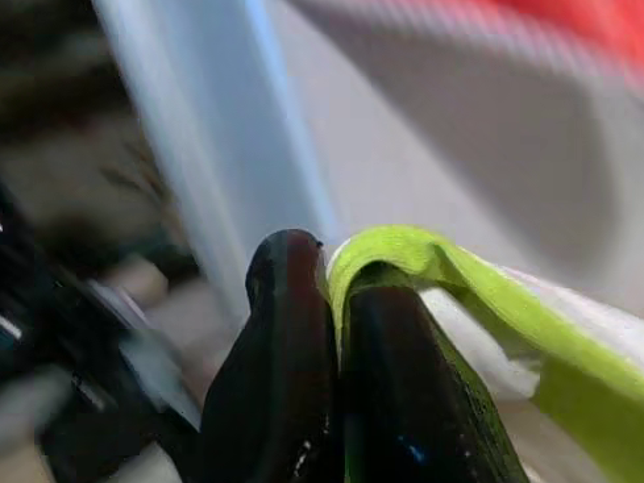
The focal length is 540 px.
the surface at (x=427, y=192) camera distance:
13 in
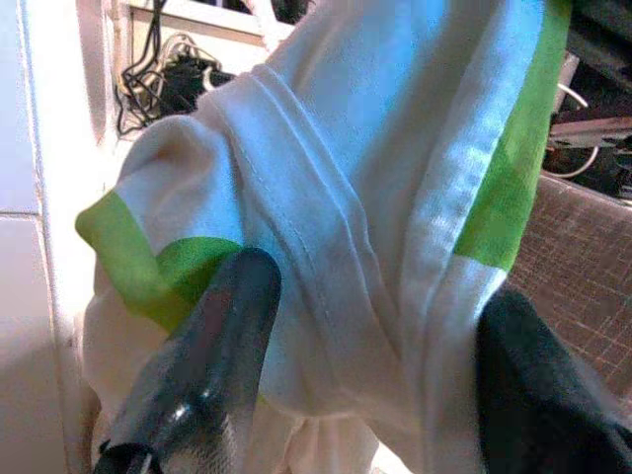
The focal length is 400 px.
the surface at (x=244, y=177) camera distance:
4 in
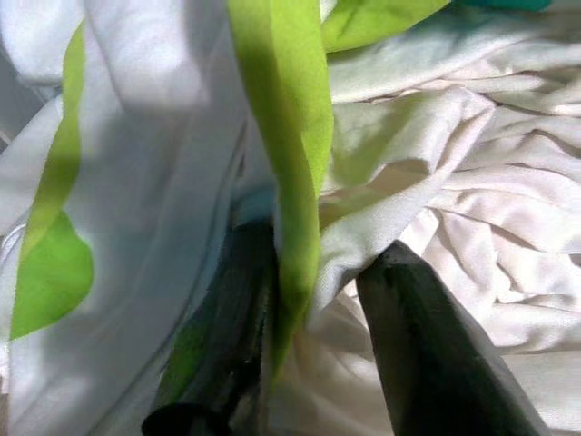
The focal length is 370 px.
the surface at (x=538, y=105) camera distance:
5 in
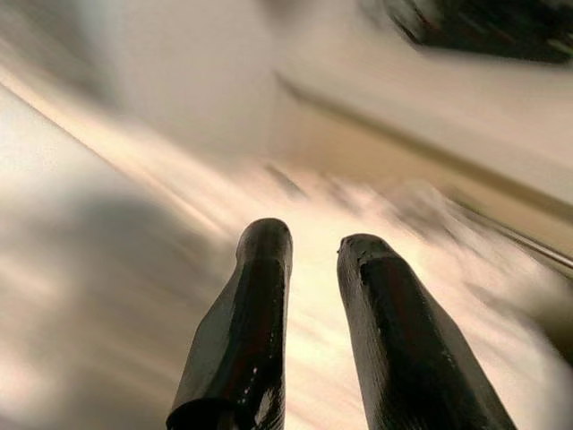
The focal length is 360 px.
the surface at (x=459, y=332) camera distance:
3 in
